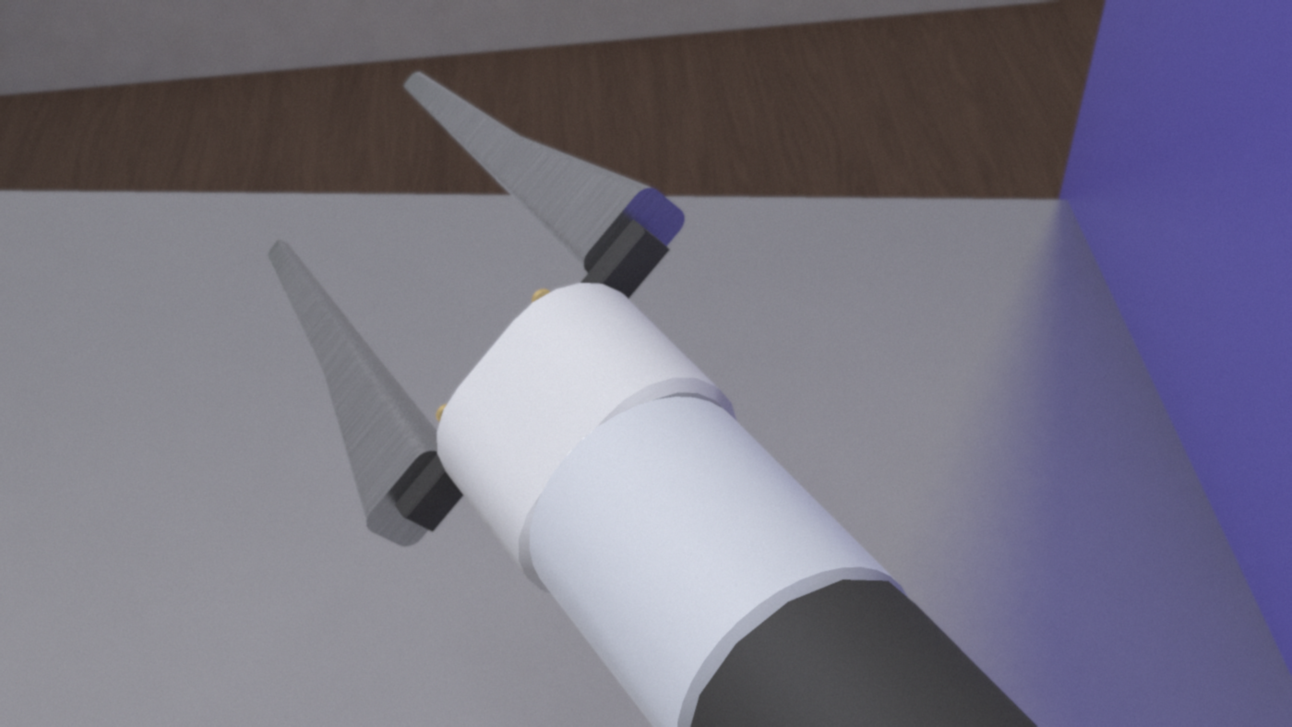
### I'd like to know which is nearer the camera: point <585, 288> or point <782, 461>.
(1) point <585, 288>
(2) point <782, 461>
(1) point <585, 288>

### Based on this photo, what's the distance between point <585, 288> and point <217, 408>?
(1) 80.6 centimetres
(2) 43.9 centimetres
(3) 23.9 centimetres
(2) 43.9 centimetres

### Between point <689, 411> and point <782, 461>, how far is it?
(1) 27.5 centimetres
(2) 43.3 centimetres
(2) 43.3 centimetres

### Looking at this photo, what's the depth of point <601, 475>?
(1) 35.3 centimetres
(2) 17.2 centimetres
(1) 35.3 centimetres

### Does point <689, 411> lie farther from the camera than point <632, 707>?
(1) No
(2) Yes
(1) No

